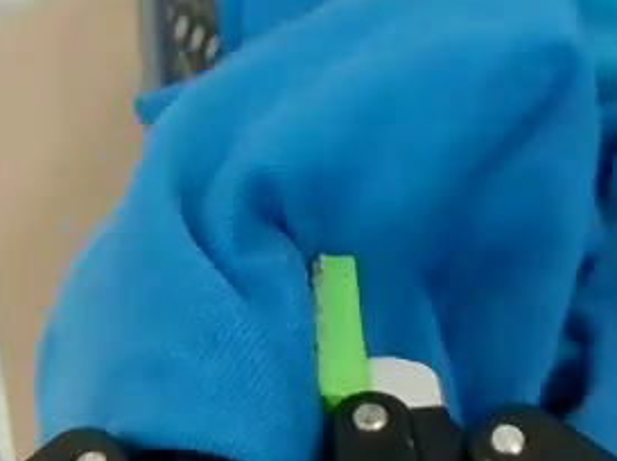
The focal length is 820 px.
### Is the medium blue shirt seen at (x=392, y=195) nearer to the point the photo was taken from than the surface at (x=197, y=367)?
no

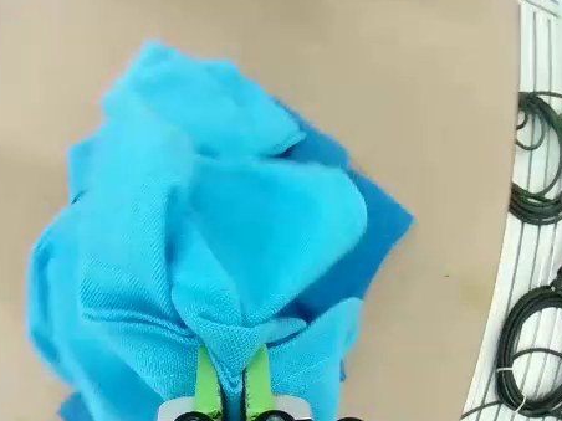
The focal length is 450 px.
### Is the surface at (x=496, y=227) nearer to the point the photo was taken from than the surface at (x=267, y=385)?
no

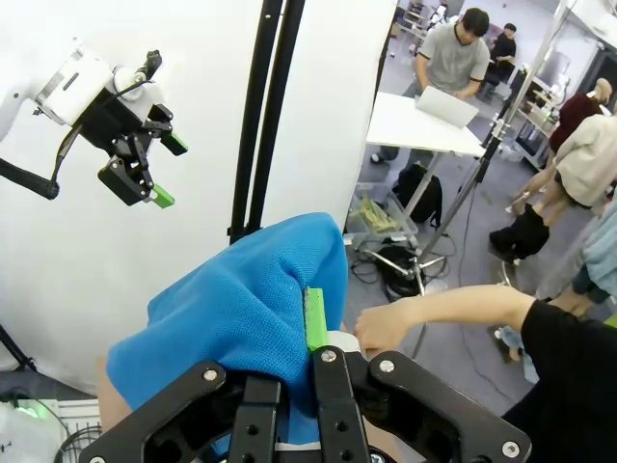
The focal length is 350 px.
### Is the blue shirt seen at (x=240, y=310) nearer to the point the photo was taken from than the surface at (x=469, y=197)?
yes

